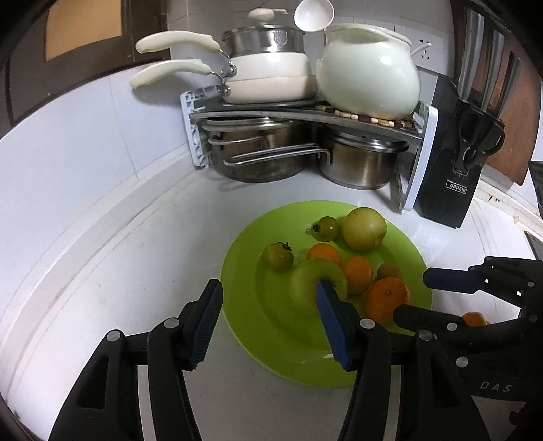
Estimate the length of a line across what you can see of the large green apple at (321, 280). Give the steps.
Actual size ≈ 4.5 cm
Opposite edges: (291, 298), (342, 270)
Size in pixels = sqrt((342 - 291)^2 + (298 - 270)^2) = 58 px
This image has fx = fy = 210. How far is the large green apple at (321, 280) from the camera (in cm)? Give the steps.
Depth = focal length * actual size / size in pixels = 210 * 4.5 / 58 = 16.3 cm
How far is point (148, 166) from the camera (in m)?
0.322
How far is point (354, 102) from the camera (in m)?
0.210
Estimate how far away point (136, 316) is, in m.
0.181
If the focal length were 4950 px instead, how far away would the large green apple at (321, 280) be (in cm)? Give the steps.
Depth = focal length * actual size / size in pixels = 4950 * 4.5 / 58 = 384.1 cm
